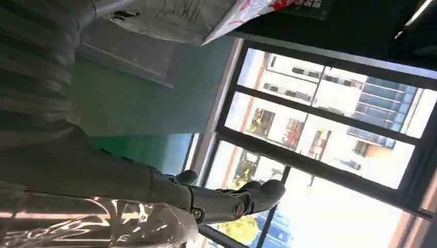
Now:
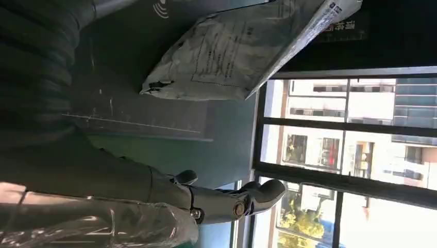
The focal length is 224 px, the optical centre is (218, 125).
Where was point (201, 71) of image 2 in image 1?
[167, 10]
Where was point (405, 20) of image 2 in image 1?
[361, 10]
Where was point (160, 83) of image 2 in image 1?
[125, 13]
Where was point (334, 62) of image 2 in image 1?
[295, 35]
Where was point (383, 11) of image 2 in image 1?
out of view
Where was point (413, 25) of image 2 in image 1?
[365, 17]
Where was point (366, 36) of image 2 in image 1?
[327, 18]
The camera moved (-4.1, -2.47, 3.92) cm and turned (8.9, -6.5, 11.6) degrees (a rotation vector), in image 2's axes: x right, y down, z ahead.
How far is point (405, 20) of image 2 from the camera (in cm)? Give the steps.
Match in image 1: (361, 10)
Lens distortion: small
With the camera's turn undone = (361, 10) rotated by (-8.9, 6.5, -11.6) degrees = (363, 16)
Disparity in x = 363 − 405 = -42 px
Pixels from centre = 363 − 218 = 145 px
Depth = (focal length × move right − pixels from centre × move ahead) ÷ disparity = (224 × (-4.1) − 145 × 3.92) ÷ (-42) = (-918.4 − 568.4) ÷ (-42) = -1486.8 ÷ (-42) = 35.4 cm
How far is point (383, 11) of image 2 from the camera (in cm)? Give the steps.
Match in image 1: out of view, so can't triangulate
Depth ≈ 36.1 cm
